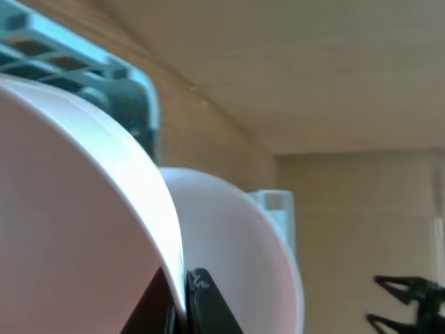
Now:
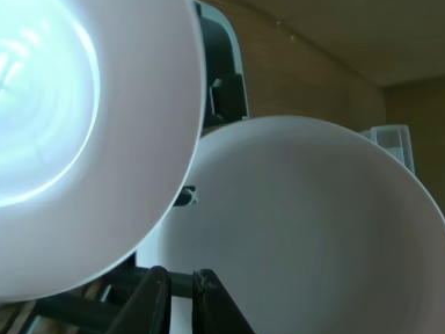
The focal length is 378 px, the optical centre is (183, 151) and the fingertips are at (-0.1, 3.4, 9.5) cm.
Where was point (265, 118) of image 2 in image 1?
[172, 169]
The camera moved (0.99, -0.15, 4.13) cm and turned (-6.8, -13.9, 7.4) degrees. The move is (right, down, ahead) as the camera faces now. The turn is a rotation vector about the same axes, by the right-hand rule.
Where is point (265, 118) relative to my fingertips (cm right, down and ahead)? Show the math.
Match in image 1: (172, 169)
Lens distortion: small
Without the rotation = (172, 169) rotated by (6.8, 13.9, -7.4) degrees = (264, 119)
Shift in x = 264 - 265 = -1 px, too small to triangulate
Depth by eye ~ 21.6 cm
Right of the camera = (x - centre x) * depth / focal length = (265 - 183) * 21.6 / 378 = 4.7 cm
Down from the camera = (y - centre y) * depth / focal length = (118 - 151) * 21.6 / 378 = -1.9 cm
From the fingertips = (right, down, depth) - fingertips = (4.7, -1.9, 21.6) - (-0.1, 3.4, 9.5) = (4.8, -5.3, 12.1) cm
Is that point where the fingertips would close? no
